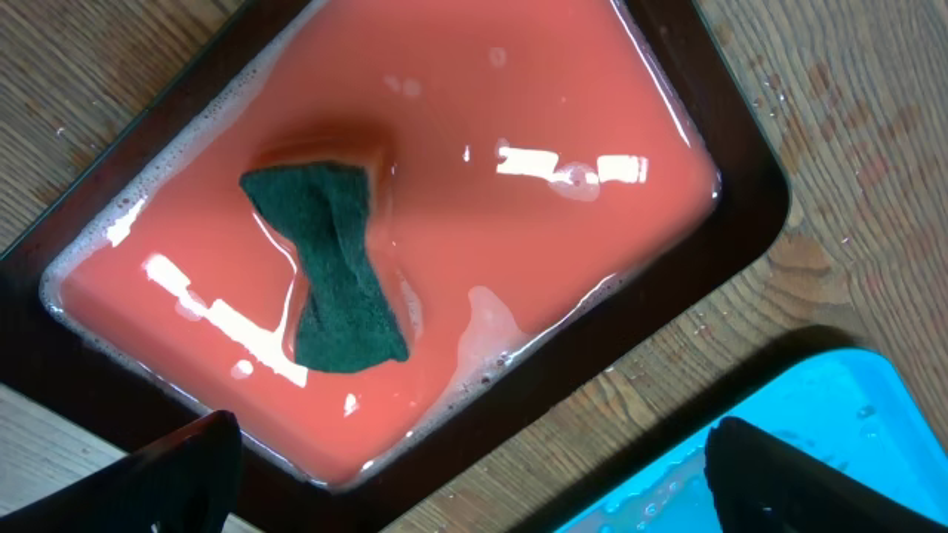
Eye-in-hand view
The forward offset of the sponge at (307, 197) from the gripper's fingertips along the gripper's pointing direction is 9.3 centimeters.
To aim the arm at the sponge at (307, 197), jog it 5.9 centimeters to the left and 2.0 centimeters up.
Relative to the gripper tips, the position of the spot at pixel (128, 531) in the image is lower.
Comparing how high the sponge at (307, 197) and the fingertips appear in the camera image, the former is higher.
